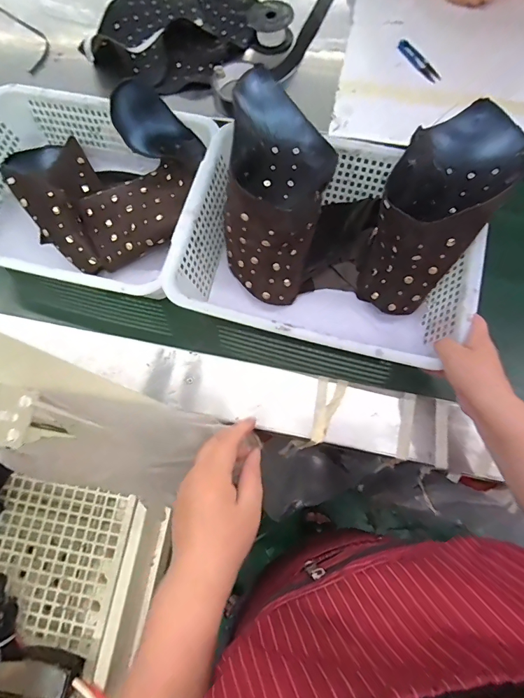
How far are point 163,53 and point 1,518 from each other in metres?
0.78

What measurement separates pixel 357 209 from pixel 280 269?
0.16m

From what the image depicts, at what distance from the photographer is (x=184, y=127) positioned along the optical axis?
1.931 ft

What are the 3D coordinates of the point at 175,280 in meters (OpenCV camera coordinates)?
(-0.112, -0.089, 0.503)

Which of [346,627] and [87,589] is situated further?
[87,589]

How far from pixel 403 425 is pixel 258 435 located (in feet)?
0.63

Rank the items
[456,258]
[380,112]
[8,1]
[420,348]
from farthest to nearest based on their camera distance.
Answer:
[8,1] > [380,112] > [420,348] > [456,258]

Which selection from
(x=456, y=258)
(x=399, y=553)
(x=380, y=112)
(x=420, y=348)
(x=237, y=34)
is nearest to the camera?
(x=399, y=553)

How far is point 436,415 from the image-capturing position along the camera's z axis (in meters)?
0.52

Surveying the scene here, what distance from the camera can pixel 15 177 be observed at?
52.7 cm

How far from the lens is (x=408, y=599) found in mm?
257

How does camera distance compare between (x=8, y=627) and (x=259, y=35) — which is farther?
(x=259, y=35)

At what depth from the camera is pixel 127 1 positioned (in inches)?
29.94

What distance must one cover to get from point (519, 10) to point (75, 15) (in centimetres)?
86.5

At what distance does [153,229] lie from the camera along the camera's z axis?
1.846 ft

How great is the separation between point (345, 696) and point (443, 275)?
498 mm

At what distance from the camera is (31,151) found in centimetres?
64.1

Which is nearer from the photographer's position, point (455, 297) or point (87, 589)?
point (87, 589)

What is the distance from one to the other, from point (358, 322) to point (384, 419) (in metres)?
0.15

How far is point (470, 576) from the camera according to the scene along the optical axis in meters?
0.25

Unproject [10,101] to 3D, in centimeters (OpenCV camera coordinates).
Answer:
(-40.0, -39.5, 61.2)

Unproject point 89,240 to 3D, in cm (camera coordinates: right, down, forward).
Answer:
(-27.2, -17.2, 61.0)

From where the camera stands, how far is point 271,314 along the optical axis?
0.61 meters
